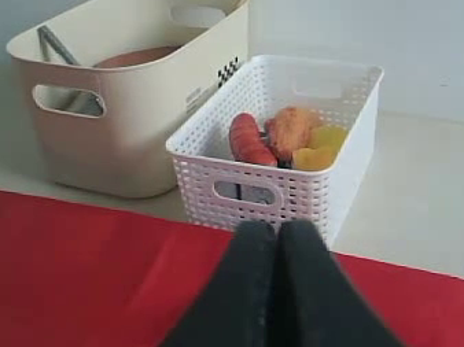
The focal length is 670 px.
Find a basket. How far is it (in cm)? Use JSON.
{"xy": [105, 122], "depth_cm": 60.8}
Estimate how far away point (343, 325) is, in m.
0.082
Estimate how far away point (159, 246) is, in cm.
56.5
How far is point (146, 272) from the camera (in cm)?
54.2
